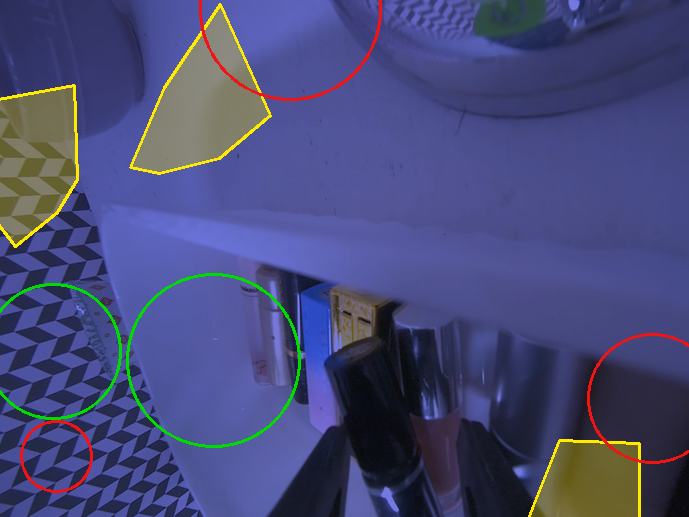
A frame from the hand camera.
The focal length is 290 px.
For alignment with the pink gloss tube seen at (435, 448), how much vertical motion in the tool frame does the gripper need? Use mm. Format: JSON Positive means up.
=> {"up_mm": -5}
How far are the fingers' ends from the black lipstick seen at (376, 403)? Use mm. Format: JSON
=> {"estimate_mm": 16}
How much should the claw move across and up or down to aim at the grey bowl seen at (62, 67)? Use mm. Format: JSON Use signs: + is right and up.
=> {"right_mm": -188, "up_mm": 110}
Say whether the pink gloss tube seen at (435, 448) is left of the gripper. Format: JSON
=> {"estimate": false}
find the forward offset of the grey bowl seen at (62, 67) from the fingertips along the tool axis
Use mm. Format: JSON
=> {"estimate_mm": 130}
